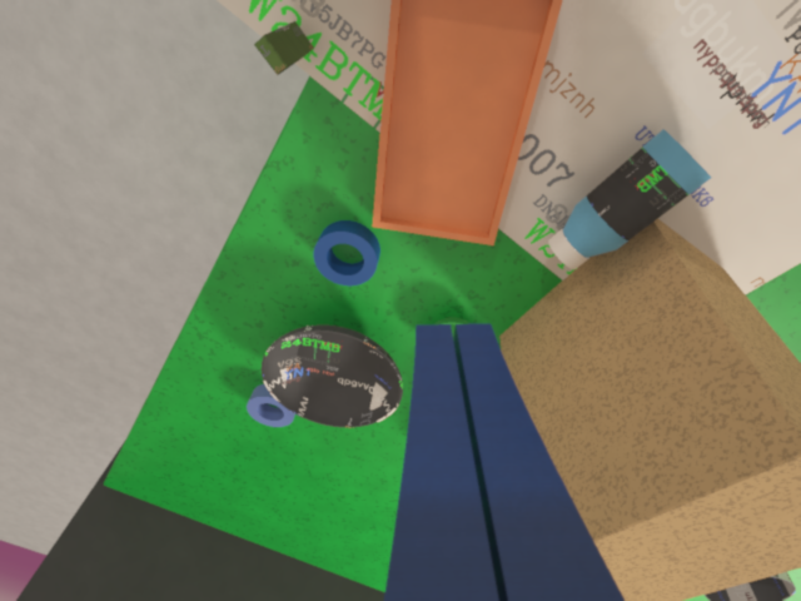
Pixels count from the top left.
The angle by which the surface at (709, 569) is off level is 0 deg.
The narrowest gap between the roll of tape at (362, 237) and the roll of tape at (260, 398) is 187 mm.
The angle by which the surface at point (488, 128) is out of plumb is 90 deg.
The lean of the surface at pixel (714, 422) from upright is 0 deg.
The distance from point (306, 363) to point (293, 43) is 305 mm.
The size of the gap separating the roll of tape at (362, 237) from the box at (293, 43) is 123 mm.
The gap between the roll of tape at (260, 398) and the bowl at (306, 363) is 25 mm.
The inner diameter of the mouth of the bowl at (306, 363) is 138 mm.
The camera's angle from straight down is 39 deg.
